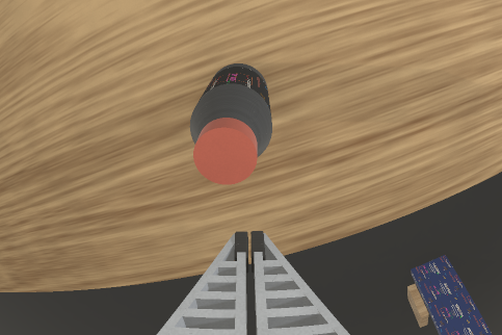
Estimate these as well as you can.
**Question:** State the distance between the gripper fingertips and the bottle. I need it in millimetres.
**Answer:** About 53 mm.

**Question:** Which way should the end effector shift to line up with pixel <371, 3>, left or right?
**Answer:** Right.

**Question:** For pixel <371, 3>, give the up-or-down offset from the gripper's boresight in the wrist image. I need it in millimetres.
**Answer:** 89 mm up.

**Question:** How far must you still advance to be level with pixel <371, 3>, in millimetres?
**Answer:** About 150 mm.

